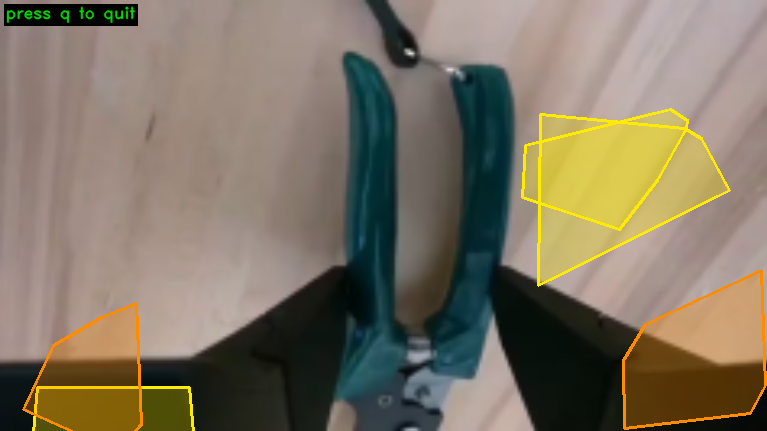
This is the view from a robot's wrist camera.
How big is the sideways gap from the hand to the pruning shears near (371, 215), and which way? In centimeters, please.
1.4 centimetres to the left

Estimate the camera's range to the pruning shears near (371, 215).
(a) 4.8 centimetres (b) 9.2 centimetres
b

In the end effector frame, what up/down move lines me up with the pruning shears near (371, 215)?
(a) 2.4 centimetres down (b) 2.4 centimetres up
b

